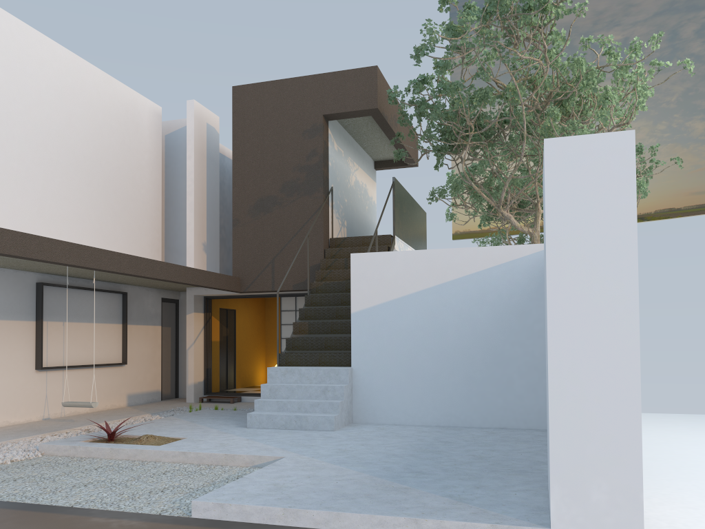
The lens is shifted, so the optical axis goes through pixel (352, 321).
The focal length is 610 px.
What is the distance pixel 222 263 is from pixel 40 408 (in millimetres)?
6116

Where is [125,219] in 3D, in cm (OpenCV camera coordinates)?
(-408, -185, 1094)

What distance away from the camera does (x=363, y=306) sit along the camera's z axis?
802 centimetres

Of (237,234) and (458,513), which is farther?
(237,234)

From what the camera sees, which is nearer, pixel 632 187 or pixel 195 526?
pixel 632 187

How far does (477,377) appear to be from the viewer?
7.56 meters

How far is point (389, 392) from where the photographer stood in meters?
7.88

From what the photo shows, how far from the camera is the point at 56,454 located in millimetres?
6462

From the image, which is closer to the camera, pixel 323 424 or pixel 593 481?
pixel 593 481

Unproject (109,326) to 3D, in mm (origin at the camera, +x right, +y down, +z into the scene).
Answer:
(-4182, 71, 10444)

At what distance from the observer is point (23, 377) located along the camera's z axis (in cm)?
870

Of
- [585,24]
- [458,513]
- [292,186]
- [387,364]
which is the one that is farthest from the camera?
[585,24]

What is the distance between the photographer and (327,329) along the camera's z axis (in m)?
8.88

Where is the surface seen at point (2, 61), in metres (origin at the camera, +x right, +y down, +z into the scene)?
(-4.87, -3.62, 8.45)

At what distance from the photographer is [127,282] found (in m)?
10.6

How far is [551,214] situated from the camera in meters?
3.51

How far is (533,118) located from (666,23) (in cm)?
1307

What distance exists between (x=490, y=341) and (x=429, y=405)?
1118 mm

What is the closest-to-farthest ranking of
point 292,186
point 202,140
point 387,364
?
point 387,364 → point 292,186 → point 202,140

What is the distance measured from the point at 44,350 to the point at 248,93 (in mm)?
5640

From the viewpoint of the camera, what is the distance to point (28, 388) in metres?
8.80

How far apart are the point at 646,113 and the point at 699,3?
3321mm

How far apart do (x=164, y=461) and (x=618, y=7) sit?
2062cm
